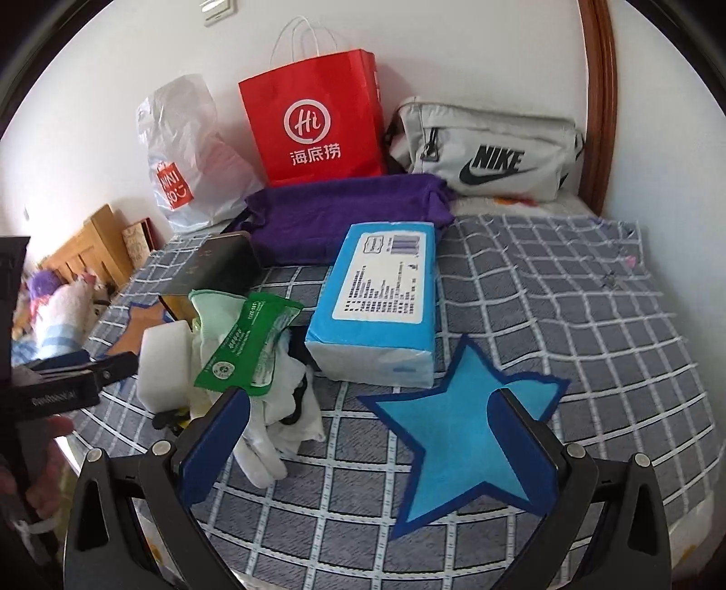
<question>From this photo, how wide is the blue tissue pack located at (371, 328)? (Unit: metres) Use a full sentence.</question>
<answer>The blue tissue pack located at (371, 328) has a width of 0.087 metres.</answer>
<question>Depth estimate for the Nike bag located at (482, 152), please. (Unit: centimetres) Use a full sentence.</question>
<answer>The camera sees the Nike bag located at (482, 152) at a depth of 37.7 centimetres.</answer>
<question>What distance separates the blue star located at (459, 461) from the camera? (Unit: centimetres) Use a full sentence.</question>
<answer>The z-distance from the camera to the blue star located at (459, 461) is 16.2 centimetres.</answer>
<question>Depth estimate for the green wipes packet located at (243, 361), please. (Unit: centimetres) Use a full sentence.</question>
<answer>The green wipes packet located at (243, 361) is at a depth of 18.0 centimetres.</answer>
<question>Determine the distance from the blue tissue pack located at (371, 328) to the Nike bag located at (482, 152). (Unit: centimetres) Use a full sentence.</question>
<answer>The distance separating the blue tissue pack located at (371, 328) and the Nike bag located at (482, 152) is roughly 37.4 centimetres.</answer>
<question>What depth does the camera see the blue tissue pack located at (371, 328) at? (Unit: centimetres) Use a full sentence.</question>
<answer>The range from the camera to the blue tissue pack located at (371, 328) is 18.8 centimetres.</answer>
